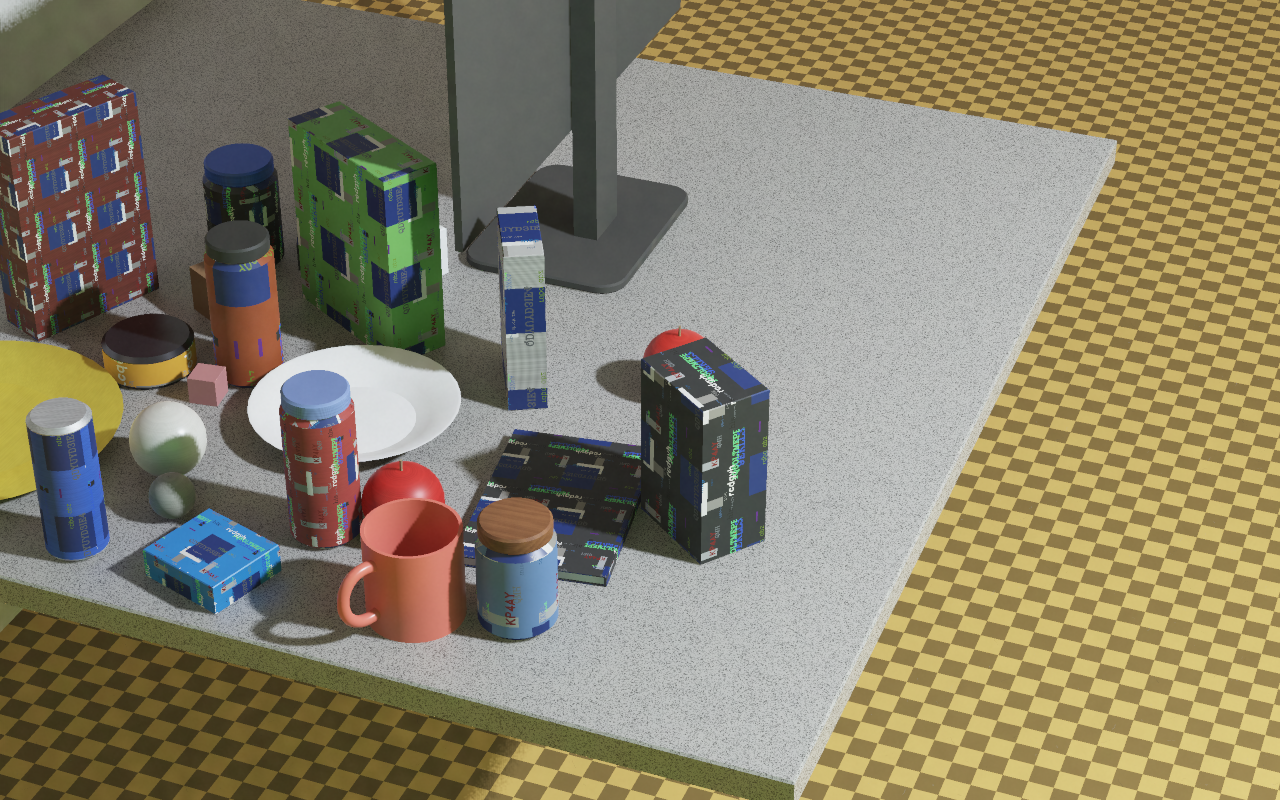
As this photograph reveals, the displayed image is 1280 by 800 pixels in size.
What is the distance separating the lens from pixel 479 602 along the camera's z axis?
201.4cm

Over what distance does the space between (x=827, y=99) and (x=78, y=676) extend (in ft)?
3.567

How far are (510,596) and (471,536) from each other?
0.142 m

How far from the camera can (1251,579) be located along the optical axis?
3087 millimetres

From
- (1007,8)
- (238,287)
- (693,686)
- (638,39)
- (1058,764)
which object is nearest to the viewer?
(693,686)

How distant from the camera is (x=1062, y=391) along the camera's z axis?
3436mm

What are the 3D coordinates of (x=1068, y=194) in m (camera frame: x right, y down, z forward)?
(0.446, -0.214, 2.633)

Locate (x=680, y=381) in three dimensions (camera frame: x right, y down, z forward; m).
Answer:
(0.033, -0.015, 2.054)

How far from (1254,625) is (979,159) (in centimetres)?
71.5

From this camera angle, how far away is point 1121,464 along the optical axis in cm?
329.1

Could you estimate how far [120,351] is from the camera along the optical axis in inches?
91.02

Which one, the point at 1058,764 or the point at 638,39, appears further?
the point at 1058,764

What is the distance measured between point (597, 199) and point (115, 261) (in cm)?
47.3

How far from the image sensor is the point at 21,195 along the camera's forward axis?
2308 mm

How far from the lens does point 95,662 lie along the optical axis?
2.953 meters

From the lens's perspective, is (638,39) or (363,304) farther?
(638,39)

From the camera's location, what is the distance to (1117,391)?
343.6 centimetres

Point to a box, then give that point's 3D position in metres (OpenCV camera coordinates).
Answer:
(368, 229), at (-0.247, -0.155, 2.302)
